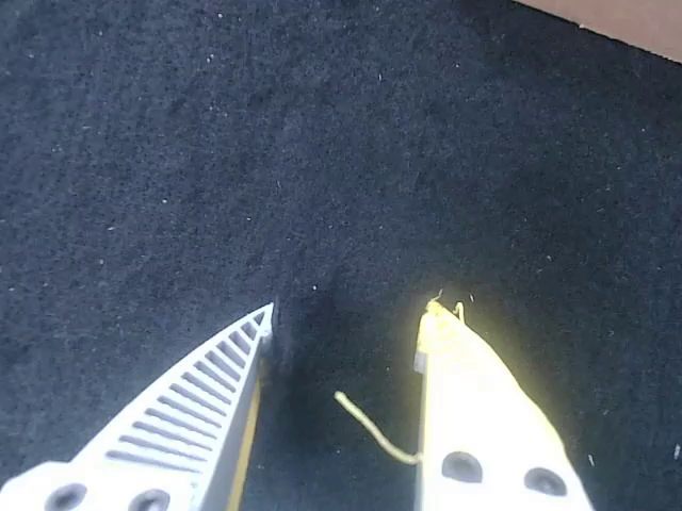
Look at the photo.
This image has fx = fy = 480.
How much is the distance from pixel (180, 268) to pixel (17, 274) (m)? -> 0.053 metres
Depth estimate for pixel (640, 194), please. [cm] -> 17.2 centimetres
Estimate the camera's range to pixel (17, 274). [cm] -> 16.0 centimetres
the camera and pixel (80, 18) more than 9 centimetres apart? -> Yep
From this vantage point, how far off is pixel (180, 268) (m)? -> 0.162 metres
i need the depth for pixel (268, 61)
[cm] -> 17.8 centimetres
